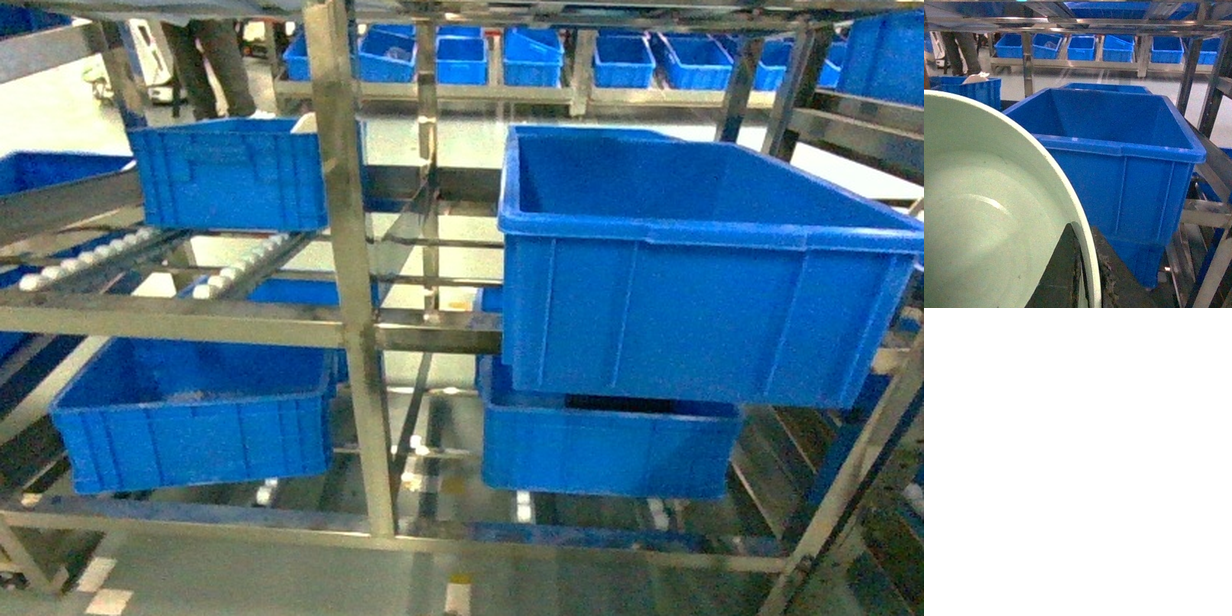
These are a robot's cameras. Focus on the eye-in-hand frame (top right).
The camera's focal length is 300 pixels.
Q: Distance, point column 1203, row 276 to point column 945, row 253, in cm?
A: about 79 centimetres
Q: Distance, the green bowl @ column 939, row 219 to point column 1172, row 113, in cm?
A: about 61 centimetres
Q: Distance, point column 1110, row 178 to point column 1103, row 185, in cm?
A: about 2 centimetres
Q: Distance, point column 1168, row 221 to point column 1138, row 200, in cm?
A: about 6 centimetres
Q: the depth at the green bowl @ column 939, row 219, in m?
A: about 0.12 metres
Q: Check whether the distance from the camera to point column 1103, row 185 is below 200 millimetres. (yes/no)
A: no
